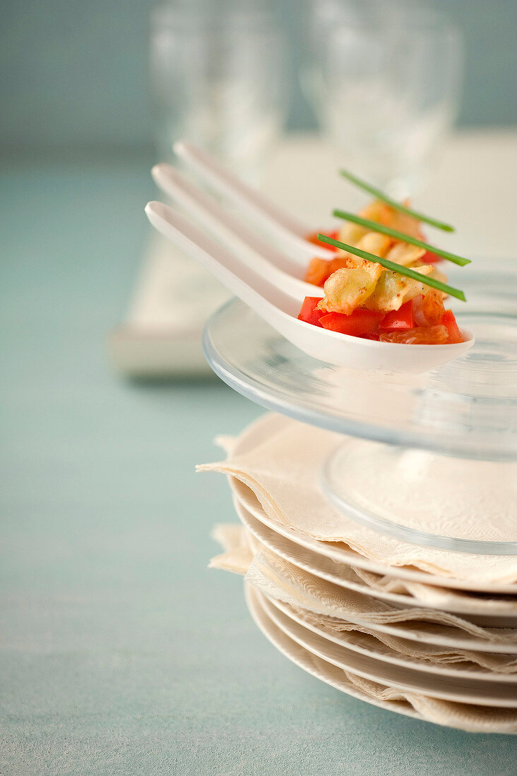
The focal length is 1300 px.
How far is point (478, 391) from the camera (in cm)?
44.9
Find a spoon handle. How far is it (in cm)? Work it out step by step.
Pixel: (222, 264)
Endpoints: (145, 207), (294, 315)
Size in pixels = sqrt((294 - 145)**2 + (315 - 207)**2) = 184 px
Physical size ~ 6.7 cm
Distance from the camera = focal length * physical size / size in pixels = 1300 * 6.7 / 184 = 47.3 cm
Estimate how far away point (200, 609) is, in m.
0.544
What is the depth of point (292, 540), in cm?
46.1
